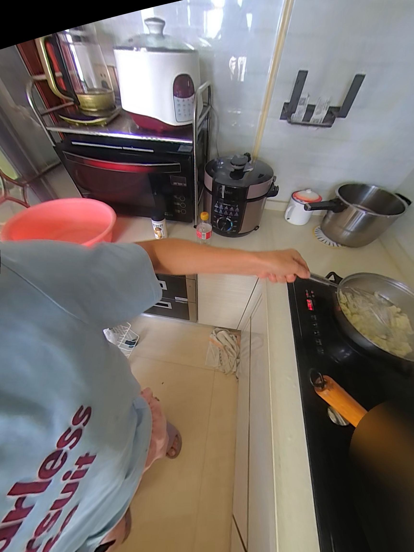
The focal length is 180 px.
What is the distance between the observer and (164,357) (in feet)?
4.154

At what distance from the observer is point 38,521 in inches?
6.13

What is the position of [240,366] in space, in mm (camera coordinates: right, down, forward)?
(222, 602, 1221)

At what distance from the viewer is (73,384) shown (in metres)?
0.172

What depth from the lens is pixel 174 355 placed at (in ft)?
4.197

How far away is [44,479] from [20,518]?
0.081 ft

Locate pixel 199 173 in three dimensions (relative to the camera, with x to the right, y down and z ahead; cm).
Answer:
(-3.6, -50.7, 91.0)

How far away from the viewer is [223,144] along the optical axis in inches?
38.64

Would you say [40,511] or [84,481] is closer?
[40,511]

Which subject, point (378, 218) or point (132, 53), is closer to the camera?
point (132, 53)

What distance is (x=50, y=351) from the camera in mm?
156

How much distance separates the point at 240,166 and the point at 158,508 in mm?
1593

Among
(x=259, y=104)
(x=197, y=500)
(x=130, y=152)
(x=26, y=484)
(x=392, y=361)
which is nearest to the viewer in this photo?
(x=26, y=484)

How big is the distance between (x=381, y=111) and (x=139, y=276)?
100.5cm

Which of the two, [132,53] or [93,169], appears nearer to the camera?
[132,53]

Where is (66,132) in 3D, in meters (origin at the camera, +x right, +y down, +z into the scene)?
(-0.500, -0.508, 0.652)

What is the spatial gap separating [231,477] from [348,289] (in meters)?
1.074

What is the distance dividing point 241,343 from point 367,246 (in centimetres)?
91.5

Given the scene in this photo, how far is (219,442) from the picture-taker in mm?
1015

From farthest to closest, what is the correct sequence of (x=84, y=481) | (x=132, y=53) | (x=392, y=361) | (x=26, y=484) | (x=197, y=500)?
(x=197, y=500), (x=392, y=361), (x=132, y=53), (x=84, y=481), (x=26, y=484)

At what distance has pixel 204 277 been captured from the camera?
2.851ft

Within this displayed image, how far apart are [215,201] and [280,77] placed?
454 millimetres

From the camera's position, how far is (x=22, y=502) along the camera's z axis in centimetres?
14.5
